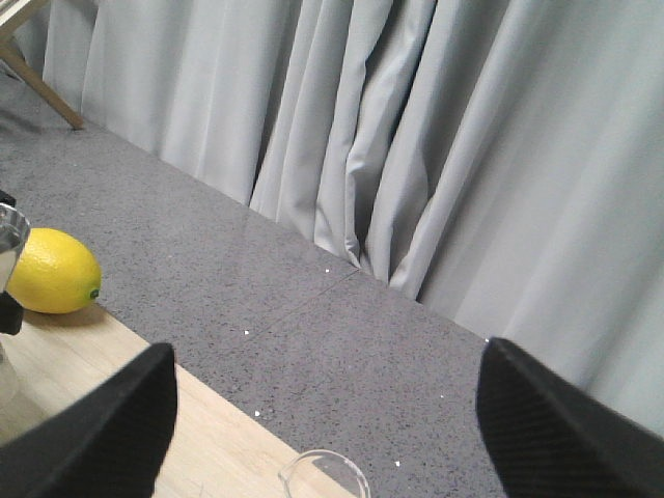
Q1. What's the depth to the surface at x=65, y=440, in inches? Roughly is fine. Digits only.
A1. 3

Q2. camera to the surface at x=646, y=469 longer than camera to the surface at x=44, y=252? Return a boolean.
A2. False

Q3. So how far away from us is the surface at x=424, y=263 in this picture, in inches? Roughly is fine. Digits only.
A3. 25

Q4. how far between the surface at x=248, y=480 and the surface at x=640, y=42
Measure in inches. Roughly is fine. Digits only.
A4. 21

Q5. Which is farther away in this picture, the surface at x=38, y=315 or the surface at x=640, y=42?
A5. surface at x=640, y=42

